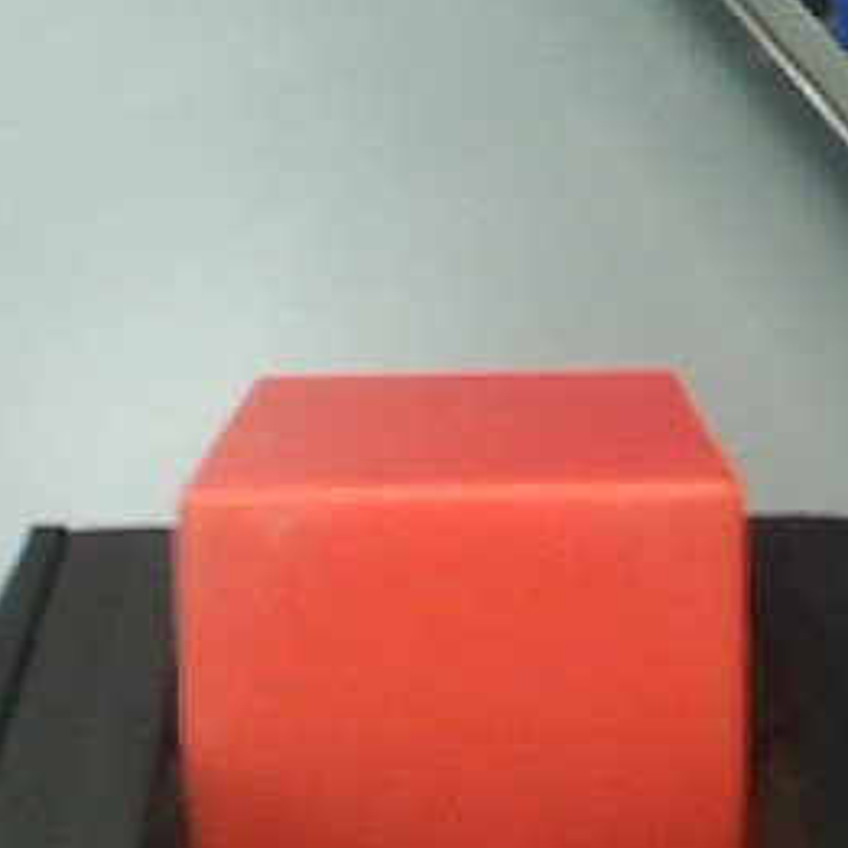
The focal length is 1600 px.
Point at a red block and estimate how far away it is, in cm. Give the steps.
Pixel: (466, 589)
Edges: (184, 702), (746, 697)
Size in pixels = sqrt((746 - 184)**2 + (702 - 697)**2) = 562 px
Real size ~ 3.4 cm
Distance from the camera = focal length * real size / size in pixels = 1600 * 3.4 / 562 = 9.7 cm
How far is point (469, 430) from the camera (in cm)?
10.7
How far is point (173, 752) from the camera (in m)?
0.096
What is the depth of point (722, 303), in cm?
130.6
